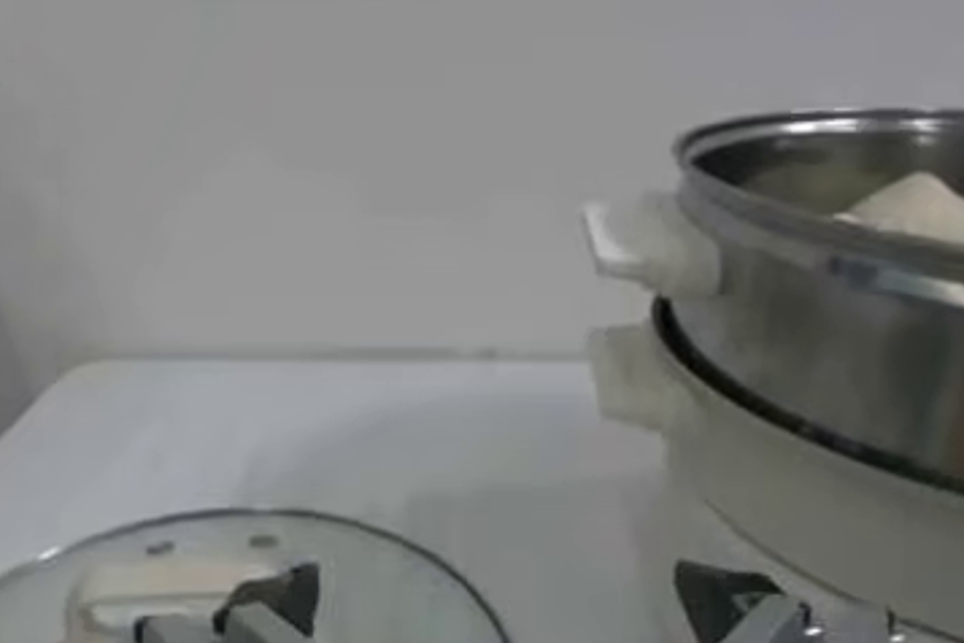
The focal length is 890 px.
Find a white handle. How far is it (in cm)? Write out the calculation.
Location: (652, 249)
Endpoints: (590, 244), (714, 244)
Apparent span = 714 - 590 = 124 px
Real span: about 4.6 cm
Depth = focal length * real span / apparent span = 890 * 4.6 / 124 = 33.0 cm
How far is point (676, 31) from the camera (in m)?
0.605
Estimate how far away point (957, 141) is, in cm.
44.4
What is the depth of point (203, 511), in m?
0.503
